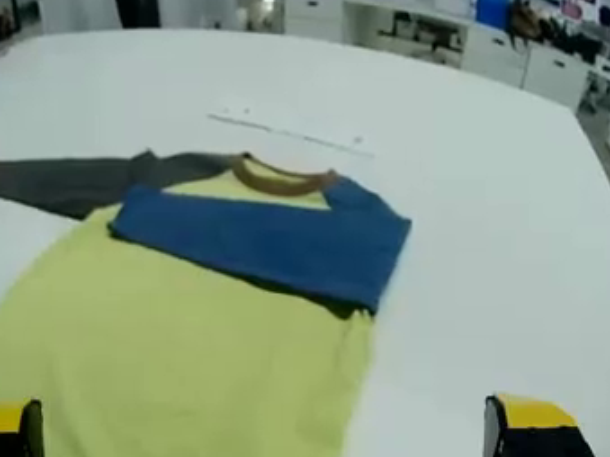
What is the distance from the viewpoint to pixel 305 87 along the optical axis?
2.397ft

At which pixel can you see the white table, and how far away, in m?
[502, 236], 0.421 m

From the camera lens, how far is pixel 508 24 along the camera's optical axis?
1819 millimetres

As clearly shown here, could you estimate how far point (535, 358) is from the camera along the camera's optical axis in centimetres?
29.3

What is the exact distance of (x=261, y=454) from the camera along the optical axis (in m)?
0.225

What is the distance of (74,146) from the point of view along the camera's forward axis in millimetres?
531

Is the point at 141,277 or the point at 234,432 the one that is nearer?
the point at 234,432

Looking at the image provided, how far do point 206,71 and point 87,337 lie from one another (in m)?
0.699

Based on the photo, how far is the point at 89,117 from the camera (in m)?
0.615

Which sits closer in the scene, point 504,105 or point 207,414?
point 207,414

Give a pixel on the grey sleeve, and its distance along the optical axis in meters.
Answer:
[62, 182], 0.455 meters

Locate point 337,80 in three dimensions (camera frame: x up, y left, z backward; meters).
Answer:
(0.320, -0.075, -0.780)

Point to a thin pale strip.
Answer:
[296,137]

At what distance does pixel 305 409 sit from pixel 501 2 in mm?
2464

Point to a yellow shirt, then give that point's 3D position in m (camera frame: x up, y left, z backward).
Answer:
(179, 380), at (-0.117, 0.094, -0.263)

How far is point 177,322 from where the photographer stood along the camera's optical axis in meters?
0.304

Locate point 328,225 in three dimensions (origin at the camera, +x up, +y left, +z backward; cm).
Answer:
(0.3, -2.5, -40.6)

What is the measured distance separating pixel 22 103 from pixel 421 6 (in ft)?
7.129

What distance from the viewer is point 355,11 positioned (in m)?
2.339

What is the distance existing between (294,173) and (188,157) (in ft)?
0.492

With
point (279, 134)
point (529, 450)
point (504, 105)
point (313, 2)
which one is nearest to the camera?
point (529, 450)
